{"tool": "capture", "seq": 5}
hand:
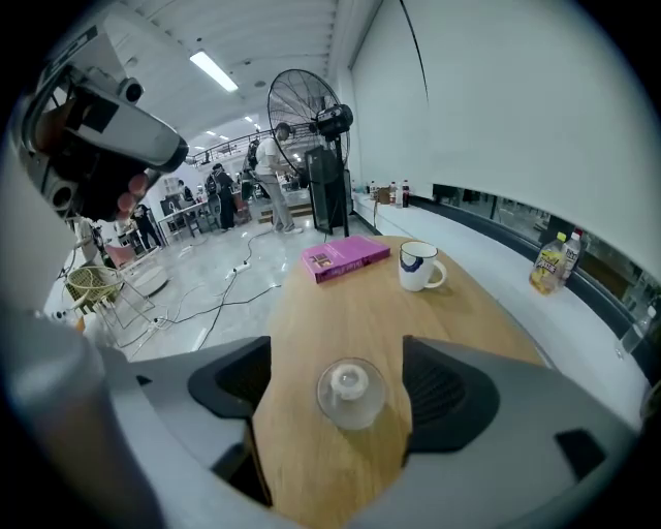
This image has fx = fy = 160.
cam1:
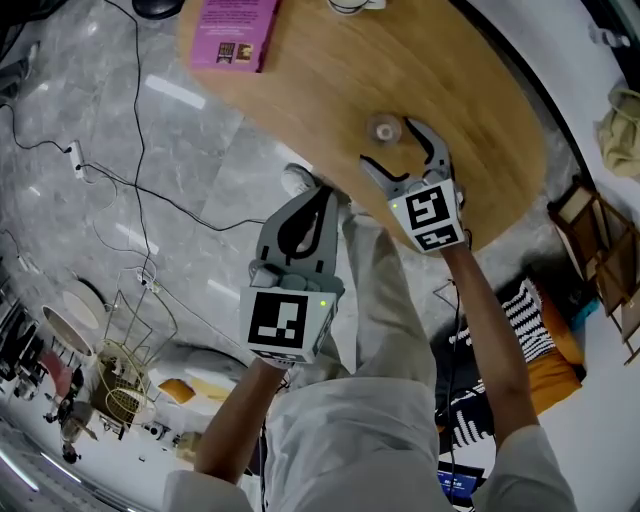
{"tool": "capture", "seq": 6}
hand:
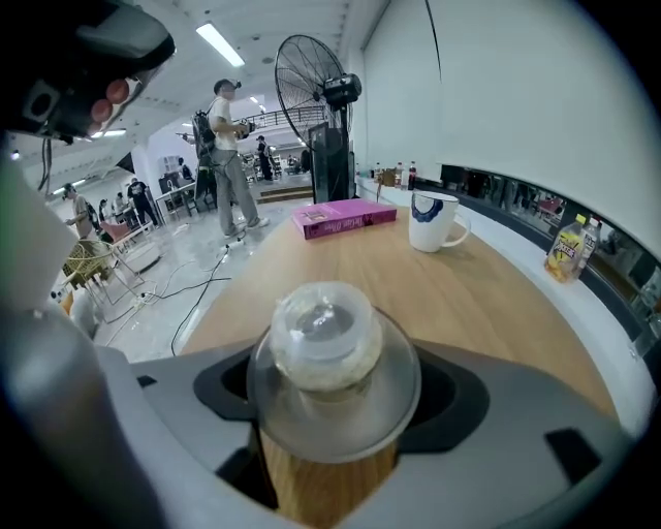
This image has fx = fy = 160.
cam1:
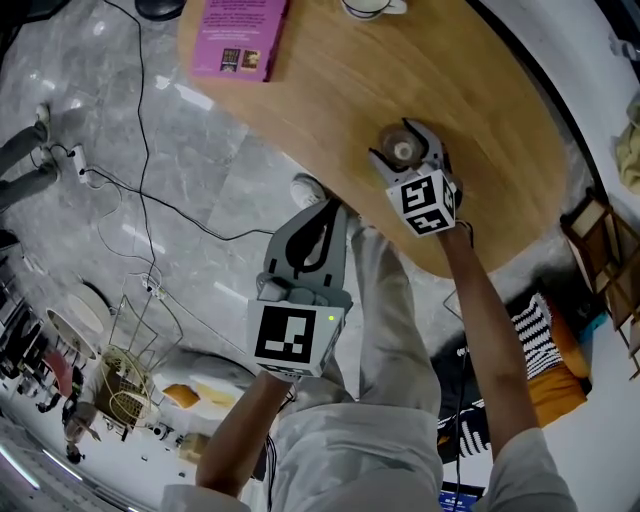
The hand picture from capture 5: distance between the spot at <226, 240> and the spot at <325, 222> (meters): 1.9
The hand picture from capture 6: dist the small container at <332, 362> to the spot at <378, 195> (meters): 1.7
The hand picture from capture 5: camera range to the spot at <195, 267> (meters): 1.7
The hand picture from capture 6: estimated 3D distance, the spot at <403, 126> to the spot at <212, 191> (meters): 4.0
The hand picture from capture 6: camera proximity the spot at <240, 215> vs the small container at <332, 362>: small container at <332, 362>
